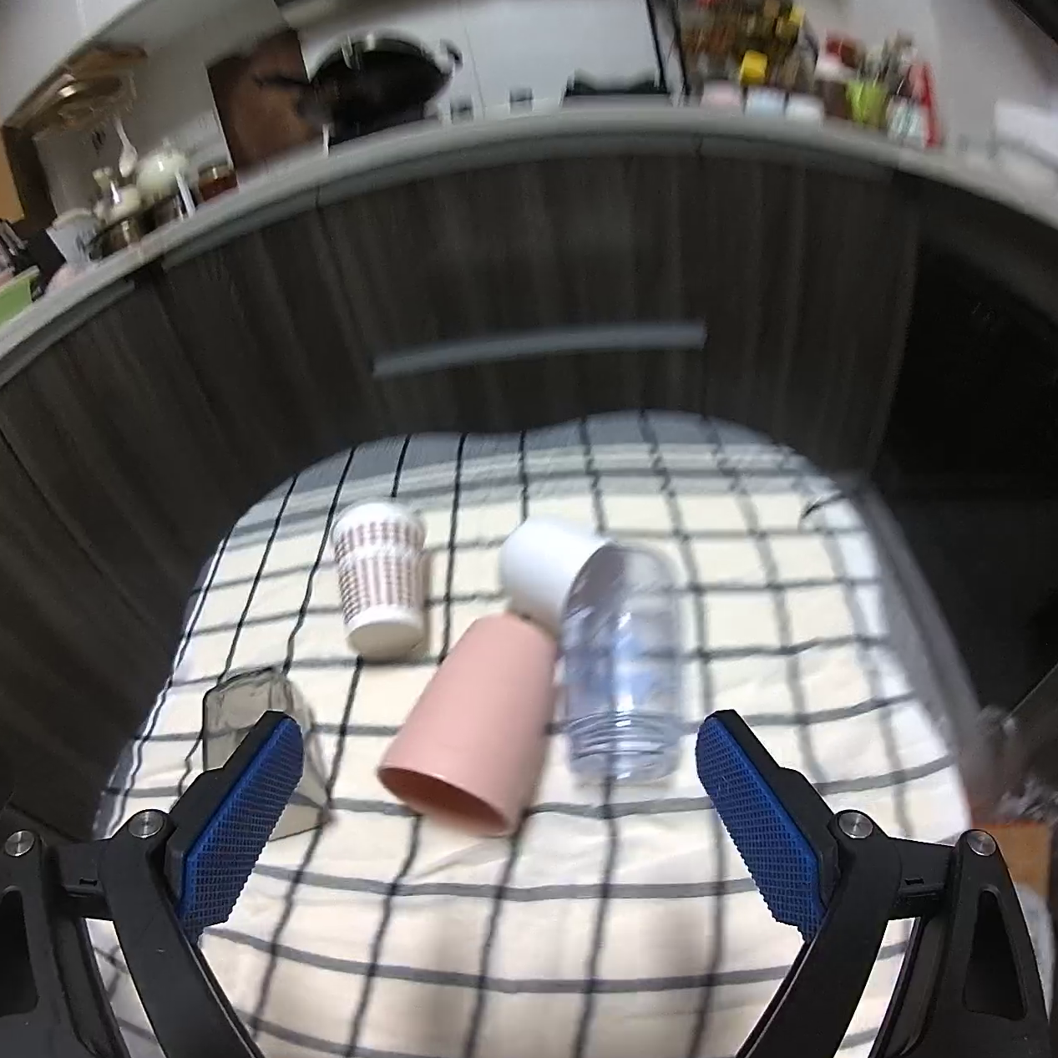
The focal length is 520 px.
[request] Measure the width of the dotted paper cup near <376, 537> from the image. Measure in mm. No need to be exact.
[reply] 58 mm
[request] If you measured straight from the white cup near <543, 559> to the dotted paper cup near <376, 537> with a ruler, what would you get (mm)? No need to be exact.
[reply] 119 mm
[request] Give me the width of the pink cup near <464, 759>, please. Measure in mm. No need to be exact.
[reply] 70 mm
[request] How long is it, the dotted paper cup near <376, 537> (mm)? No need to be exact.
[reply] 111 mm
